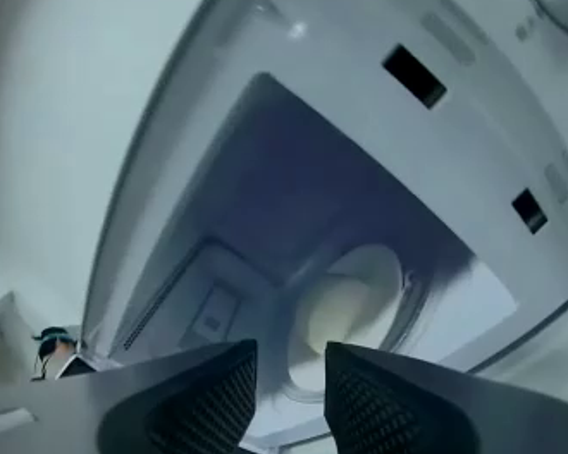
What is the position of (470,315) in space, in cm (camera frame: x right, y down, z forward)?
(11.9, 5.8, 14.0)

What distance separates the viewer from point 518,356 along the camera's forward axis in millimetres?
128

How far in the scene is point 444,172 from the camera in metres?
0.088

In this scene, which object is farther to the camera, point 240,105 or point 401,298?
point 401,298

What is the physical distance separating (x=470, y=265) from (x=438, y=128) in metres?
0.132

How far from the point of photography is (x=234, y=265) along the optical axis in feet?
1.413

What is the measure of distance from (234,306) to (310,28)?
38.8 centimetres

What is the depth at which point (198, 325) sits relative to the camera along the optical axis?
1.107ft

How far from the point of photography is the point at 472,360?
13.7cm

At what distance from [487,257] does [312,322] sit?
0.491 feet

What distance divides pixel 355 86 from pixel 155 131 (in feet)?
0.253

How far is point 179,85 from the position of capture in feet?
0.275

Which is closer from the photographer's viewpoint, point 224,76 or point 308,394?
point 224,76

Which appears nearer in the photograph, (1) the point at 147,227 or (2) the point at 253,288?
(1) the point at 147,227

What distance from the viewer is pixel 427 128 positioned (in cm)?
8.1

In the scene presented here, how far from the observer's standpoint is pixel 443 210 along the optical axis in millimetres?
96

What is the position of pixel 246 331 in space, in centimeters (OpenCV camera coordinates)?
(-5.6, 15.7, 37.6)
